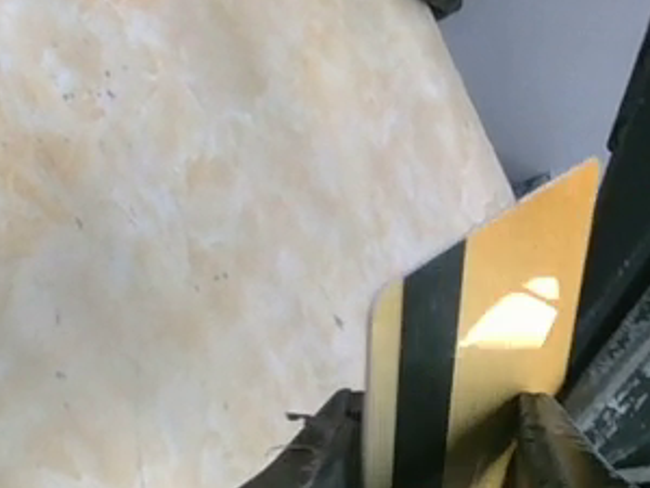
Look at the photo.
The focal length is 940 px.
### Along the viewing direction, how far away is pixel (304,354)?
38.5 centimetres.

### Camera distance of pixel (523,454)?
I'd say 11.8 centimetres.

### depth from camera for pixel (419,148)
It's 54.6 centimetres away.

### What is the depth value of pixel (414,137)?
Approximately 54.6 centimetres.

### What's the depth to pixel (33,133)?
Close to 30.0 centimetres.

### Order pixel (224,224) and pixel (388,460) by distance to the camera: which is closest?
Pixel (388,460) is nearer.

### how far pixel (304,354) from pixel (224,224)
The distance is about 6.3 centimetres.

